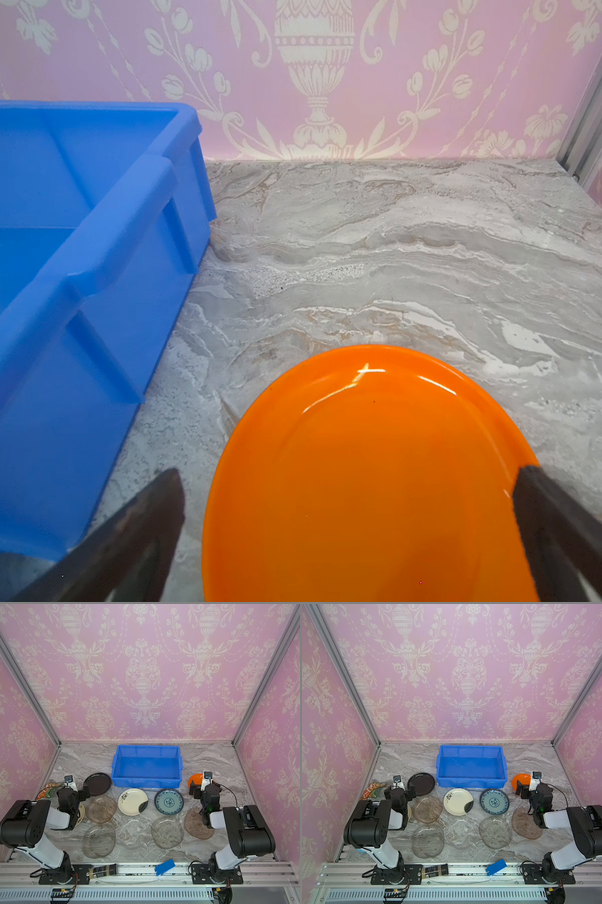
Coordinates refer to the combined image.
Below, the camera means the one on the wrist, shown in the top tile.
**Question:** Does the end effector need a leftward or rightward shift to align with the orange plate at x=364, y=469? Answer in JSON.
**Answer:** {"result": "right"}

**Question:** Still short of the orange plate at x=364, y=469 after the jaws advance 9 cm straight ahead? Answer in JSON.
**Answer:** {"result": false}

